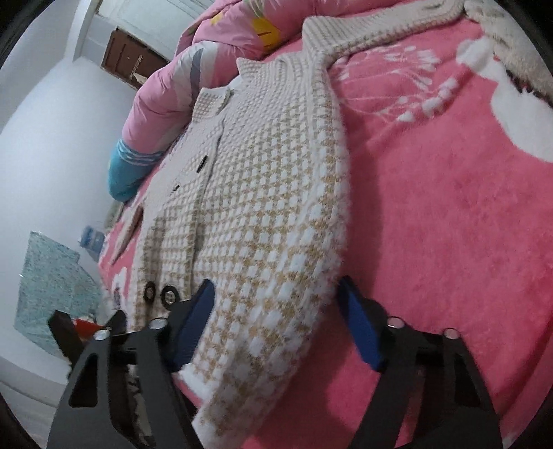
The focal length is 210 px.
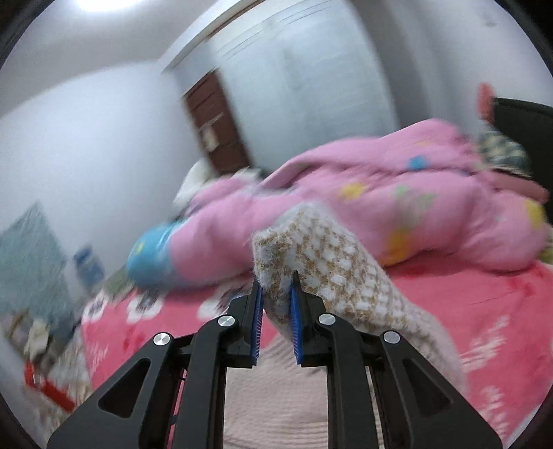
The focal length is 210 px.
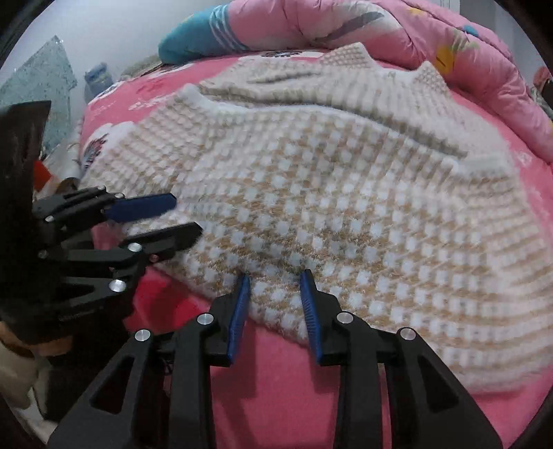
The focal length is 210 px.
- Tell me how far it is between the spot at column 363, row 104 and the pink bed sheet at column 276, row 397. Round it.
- around 22 centimeters
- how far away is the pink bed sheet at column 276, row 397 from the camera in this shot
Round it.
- around 9 centimeters
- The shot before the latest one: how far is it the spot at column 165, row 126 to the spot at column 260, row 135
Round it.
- around 131 centimeters
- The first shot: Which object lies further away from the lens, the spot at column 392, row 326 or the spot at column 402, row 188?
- the spot at column 402, row 188
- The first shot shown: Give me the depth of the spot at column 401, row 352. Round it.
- around 5 centimeters
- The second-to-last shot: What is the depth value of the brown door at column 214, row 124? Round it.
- around 241 centimeters
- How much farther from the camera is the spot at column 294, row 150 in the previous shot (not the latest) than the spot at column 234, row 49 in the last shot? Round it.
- 159 centimeters
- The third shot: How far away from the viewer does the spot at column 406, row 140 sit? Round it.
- around 14 centimeters
